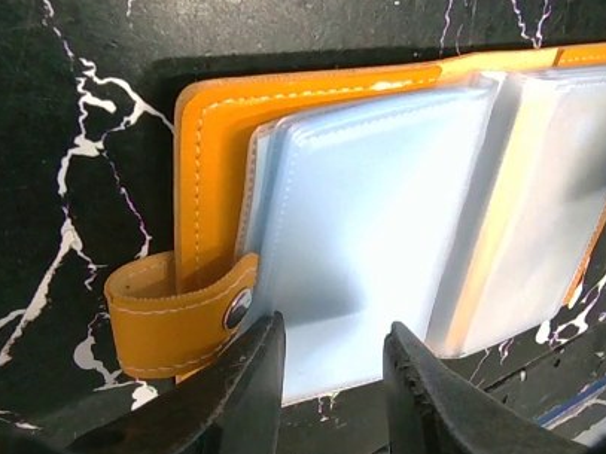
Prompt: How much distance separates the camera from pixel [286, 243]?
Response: about 12.3 cm

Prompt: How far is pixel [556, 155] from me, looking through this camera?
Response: about 15.7 cm

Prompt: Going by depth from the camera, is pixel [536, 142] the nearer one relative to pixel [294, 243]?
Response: no

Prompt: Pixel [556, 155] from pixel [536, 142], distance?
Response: about 1.1 cm

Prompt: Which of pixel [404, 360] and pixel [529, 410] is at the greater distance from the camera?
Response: pixel [529, 410]

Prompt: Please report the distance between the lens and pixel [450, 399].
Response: about 8.8 cm

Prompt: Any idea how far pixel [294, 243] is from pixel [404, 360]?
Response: about 3.4 cm

